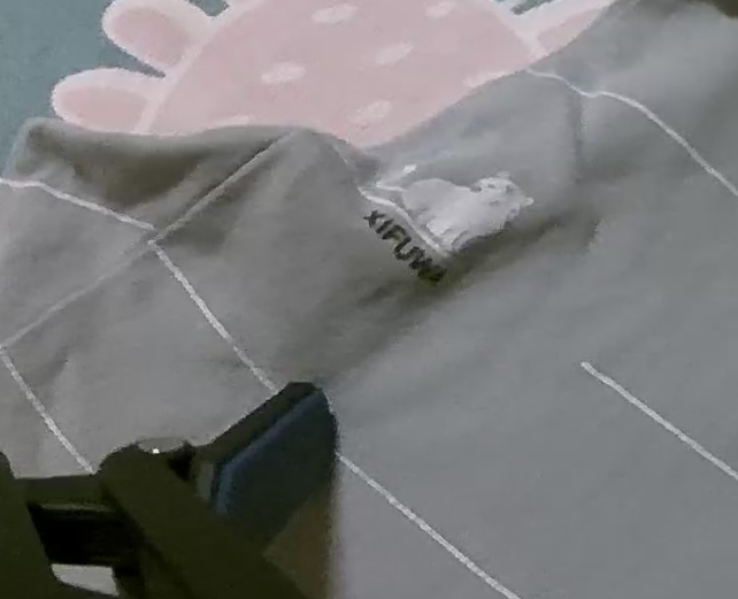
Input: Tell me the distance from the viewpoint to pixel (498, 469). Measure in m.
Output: approximately 0.156 meters
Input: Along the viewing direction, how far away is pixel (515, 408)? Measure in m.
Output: approximately 0.159 meters
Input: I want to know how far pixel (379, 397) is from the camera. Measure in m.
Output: approximately 0.160 meters
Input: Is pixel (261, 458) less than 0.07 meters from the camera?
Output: no
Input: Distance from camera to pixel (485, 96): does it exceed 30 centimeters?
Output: no
